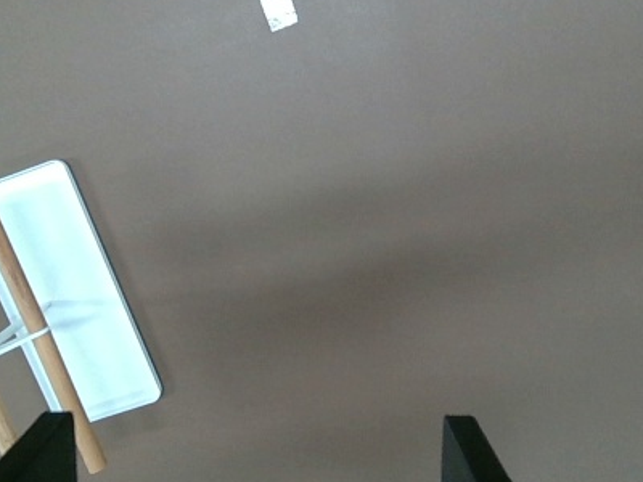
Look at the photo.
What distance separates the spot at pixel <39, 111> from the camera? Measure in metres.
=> about 0.519 metres
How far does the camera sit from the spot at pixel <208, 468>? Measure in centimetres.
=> about 60.5 centimetres
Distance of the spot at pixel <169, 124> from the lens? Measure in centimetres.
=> about 52.3 centimetres
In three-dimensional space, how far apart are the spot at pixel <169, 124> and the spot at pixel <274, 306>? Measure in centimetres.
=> about 18.5 centimetres
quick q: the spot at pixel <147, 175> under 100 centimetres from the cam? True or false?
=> true
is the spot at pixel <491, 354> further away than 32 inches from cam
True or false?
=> false
